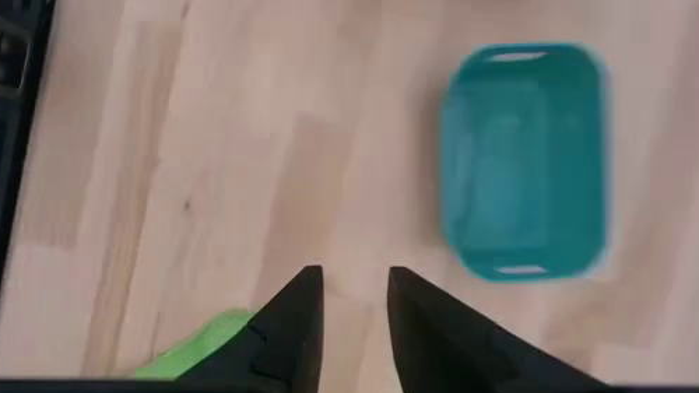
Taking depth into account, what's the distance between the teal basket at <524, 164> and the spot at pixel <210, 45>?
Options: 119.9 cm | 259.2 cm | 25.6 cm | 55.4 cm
25.6 cm
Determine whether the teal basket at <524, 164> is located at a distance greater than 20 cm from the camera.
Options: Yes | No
Yes
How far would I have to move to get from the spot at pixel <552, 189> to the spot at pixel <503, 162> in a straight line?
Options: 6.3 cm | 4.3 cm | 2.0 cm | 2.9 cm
4.3 cm
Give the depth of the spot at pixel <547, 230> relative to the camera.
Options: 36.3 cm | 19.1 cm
36.3 cm
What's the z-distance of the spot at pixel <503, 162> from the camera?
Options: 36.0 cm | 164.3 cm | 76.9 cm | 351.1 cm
36.0 cm
